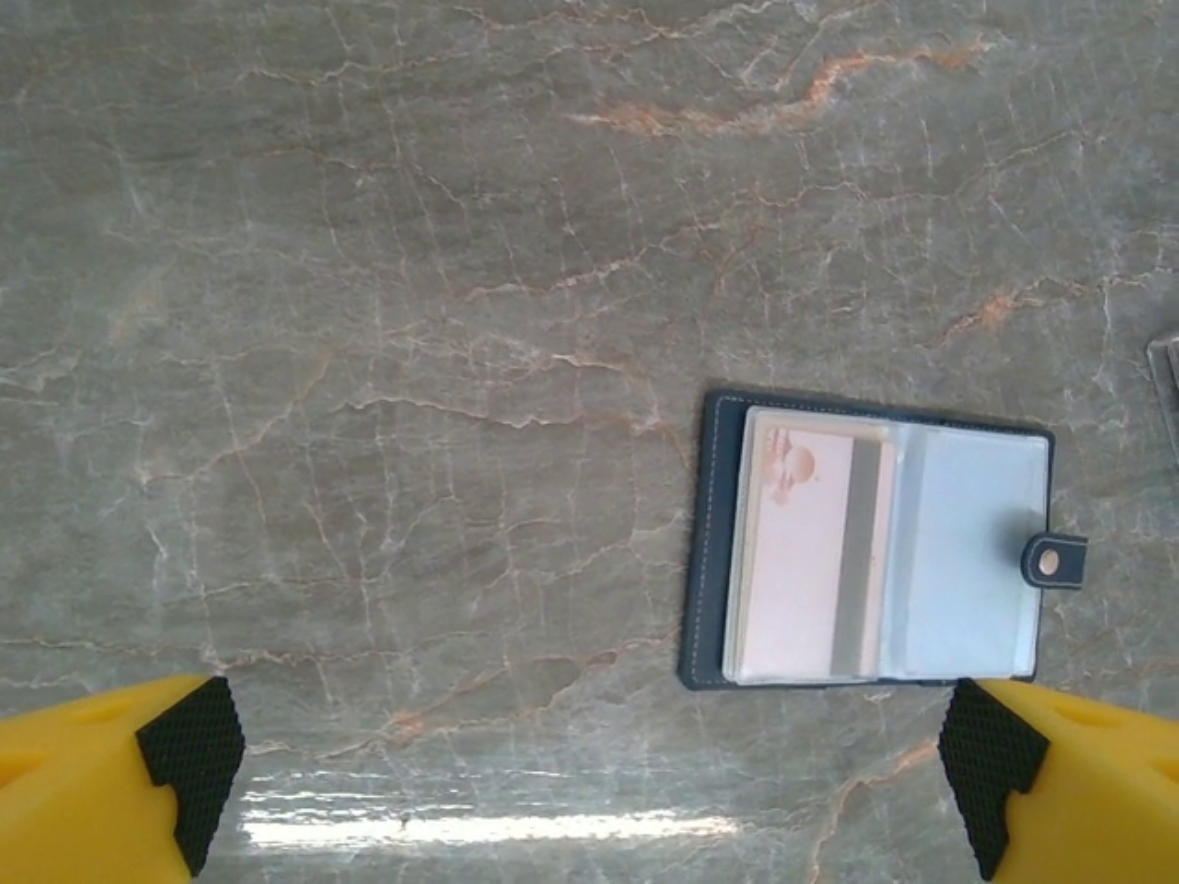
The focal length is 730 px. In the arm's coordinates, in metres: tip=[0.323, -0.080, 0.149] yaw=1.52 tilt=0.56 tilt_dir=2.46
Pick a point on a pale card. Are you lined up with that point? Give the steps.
Pale card: at (804, 547)
Going straight down, the gripper lands at: (439, 554)
Error right in the picture ≈ 0.123 m
Error up in the picture ≈ -0.004 m
Picture right, in the arm's axes = (cos(yaw), sin(yaw)) = (cos(1.52), sin(1.52)) = (0.051, 0.999)
Picture up, in the arm's axes = (-sin(yaw), cos(yaw)) = (-0.999, 0.051)
Move = error right * picture right + error up * picture up = 0.123 * (0.051, 0.999) + (-0.004) * (-0.999, 0.051) = (0.010, 0.123) m
New position = tip + move = (0.323, -0.080) + (0.010, 0.123) = (0.333, 0.043) m
Length of the move = sqrt(0.010^2 + 0.123^2) = 0.123 m
Lined up (within 0.02 m)? 0.123 >= 0.02, so no
